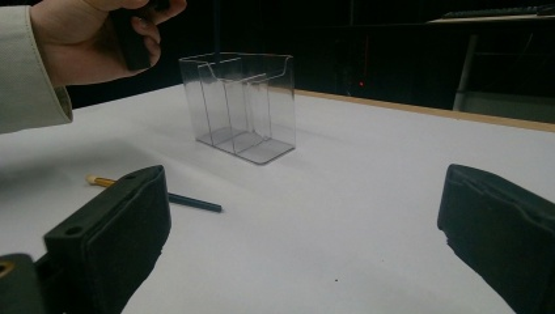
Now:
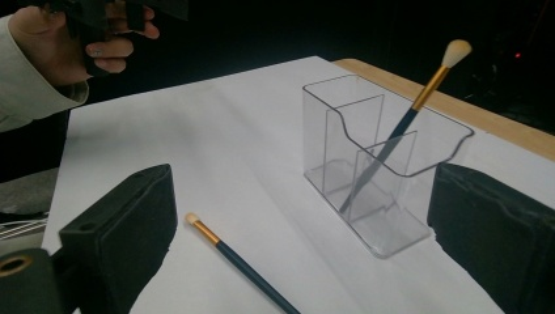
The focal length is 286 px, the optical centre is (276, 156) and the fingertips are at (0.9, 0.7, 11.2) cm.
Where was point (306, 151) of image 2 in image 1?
[195, 128]
